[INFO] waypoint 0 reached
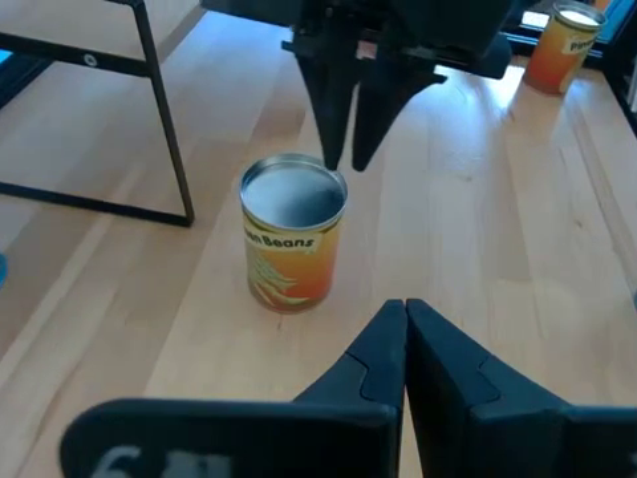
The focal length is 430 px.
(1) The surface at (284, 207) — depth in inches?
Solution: It's roughly 10.6 inches from the lens.
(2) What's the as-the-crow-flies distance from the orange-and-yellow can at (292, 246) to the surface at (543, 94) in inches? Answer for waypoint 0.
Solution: roughly 19.1 inches
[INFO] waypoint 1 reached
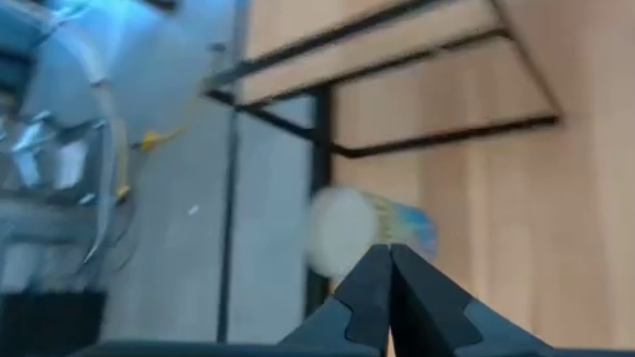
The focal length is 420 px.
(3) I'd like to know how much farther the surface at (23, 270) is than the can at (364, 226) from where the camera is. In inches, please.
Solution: It's 90.6 inches farther away.
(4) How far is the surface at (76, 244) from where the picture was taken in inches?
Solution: Maybe 110.3 inches.
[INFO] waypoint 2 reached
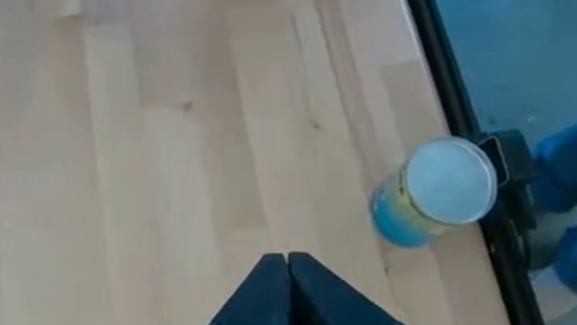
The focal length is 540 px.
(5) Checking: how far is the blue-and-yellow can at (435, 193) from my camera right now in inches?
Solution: That's 15.9 inches.
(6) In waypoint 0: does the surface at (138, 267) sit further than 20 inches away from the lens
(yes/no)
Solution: no
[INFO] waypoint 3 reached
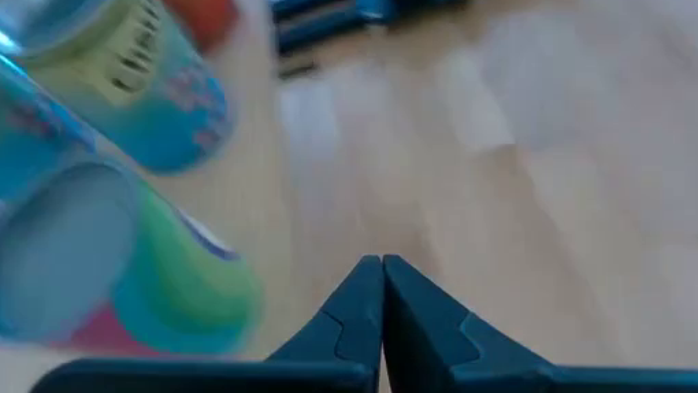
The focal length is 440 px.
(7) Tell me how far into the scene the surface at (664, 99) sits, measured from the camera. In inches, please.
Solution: I'd say 14.0 inches.
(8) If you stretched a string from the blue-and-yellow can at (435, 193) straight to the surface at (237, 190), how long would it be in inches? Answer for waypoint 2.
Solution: Straight line: 6.9 inches.
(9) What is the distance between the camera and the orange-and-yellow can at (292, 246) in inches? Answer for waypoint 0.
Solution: I'd say 10.7 inches.
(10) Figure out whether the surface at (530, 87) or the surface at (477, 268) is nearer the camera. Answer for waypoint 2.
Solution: The surface at (477, 268), it seems.
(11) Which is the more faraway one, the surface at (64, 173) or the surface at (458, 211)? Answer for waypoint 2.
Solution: The surface at (64, 173) is the more distant one.
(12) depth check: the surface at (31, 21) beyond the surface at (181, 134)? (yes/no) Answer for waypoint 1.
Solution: yes
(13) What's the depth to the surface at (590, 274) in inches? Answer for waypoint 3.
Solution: I'd estimate 12.2 inches.
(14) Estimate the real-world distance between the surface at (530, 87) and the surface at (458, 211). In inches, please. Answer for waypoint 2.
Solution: Roughly 47.4 inches in a straight line.
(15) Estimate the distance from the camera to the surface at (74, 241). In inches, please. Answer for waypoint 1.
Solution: 110.8 inches, roughly.
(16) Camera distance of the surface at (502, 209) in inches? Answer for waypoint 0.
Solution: That's 16.4 inches.
